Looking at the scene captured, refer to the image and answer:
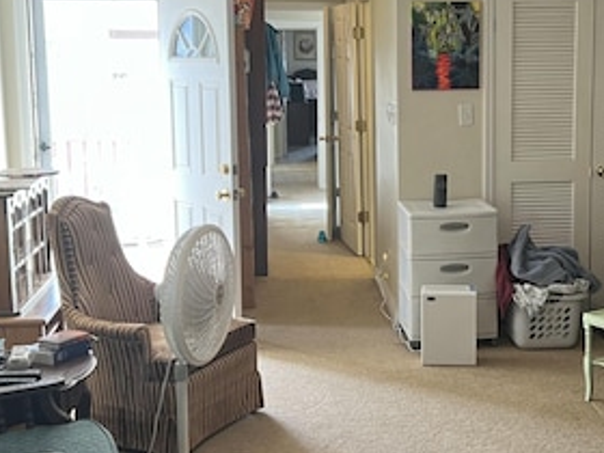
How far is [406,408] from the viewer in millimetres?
4694

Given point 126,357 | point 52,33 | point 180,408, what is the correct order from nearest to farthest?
1. point 180,408
2. point 126,357
3. point 52,33

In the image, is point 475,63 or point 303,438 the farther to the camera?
point 475,63

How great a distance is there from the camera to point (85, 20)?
25.3 ft

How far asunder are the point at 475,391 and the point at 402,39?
2021 mm

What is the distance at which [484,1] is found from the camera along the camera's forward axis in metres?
5.68

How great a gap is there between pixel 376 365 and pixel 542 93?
1833 mm

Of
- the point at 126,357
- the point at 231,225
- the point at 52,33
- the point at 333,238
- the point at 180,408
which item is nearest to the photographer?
the point at 180,408

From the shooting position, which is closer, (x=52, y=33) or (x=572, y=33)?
(x=572, y=33)

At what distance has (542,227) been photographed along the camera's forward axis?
5.90m

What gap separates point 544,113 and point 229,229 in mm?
1909

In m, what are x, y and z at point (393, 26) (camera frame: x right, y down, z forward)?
(0.52, -1.13, 5.79)

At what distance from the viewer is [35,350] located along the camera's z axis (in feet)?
12.2

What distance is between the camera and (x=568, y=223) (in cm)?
590

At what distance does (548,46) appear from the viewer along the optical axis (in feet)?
18.8

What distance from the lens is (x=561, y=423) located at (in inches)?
174

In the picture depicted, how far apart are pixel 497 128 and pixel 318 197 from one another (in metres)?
5.74

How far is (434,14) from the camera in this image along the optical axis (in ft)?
18.6

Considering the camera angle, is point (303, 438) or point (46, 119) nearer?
point (303, 438)

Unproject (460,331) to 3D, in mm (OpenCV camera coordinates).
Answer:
(820, 541, 5256)

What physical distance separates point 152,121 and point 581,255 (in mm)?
3537

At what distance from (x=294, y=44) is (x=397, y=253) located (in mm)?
9652

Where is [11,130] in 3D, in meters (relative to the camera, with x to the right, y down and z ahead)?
(-1.60, -0.54, 5.96)
